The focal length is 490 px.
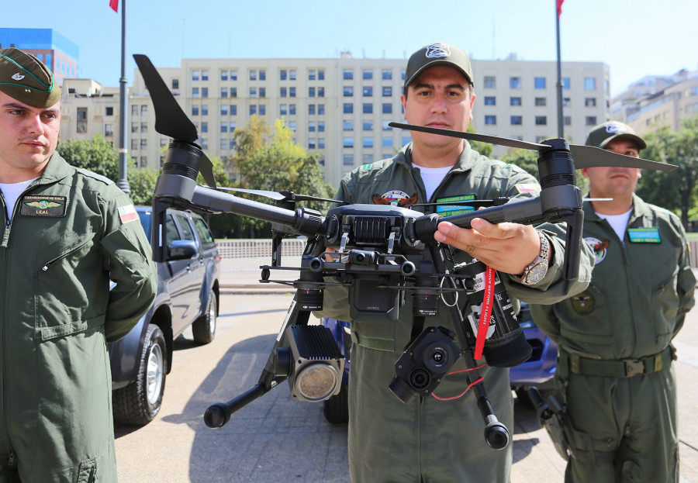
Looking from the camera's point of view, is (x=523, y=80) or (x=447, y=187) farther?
(x=523, y=80)

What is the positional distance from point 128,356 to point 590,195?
386cm

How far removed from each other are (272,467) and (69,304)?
224 cm

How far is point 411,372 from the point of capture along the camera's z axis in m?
1.25

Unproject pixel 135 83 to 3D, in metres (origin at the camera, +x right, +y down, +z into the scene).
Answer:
(-32.74, -24.24, 75.19)

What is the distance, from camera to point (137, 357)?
4.31 meters

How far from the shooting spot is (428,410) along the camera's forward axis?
184 centimetres

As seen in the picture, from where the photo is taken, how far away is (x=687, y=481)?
347 centimetres

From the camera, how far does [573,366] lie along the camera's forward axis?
9.36 ft

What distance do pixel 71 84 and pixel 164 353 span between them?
80357 millimetres

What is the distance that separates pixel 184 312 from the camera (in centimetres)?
626

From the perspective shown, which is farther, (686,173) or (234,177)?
(234,177)

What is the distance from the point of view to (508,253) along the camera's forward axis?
1.32 metres

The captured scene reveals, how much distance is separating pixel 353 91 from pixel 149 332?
234ft

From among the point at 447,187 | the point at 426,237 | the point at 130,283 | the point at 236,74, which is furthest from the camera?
the point at 236,74

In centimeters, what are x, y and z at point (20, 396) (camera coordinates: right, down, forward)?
(-140, 66, 210)

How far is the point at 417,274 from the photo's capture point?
121cm

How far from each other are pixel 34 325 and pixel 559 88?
12335 mm

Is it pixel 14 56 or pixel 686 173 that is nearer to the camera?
pixel 14 56

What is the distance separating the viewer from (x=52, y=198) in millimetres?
2324

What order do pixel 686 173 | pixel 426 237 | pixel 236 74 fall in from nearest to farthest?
pixel 426 237 < pixel 686 173 < pixel 236 74

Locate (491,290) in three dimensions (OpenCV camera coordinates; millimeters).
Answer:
(419, 144, 1445)

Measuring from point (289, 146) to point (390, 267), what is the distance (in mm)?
52758
